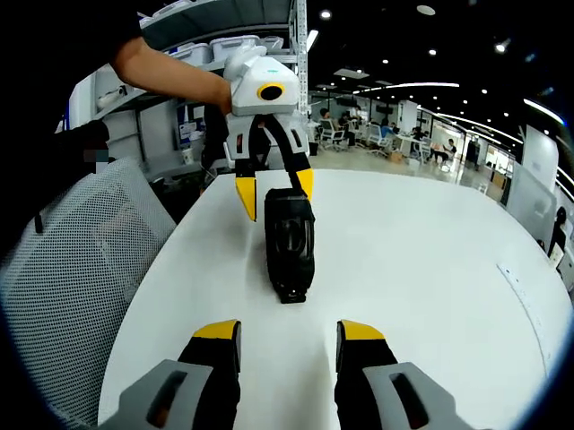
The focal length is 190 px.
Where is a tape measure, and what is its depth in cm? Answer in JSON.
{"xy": [289, 237], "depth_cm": 17.0}
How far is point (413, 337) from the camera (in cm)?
13.0
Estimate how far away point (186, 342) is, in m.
0.132
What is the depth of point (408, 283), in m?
0.185
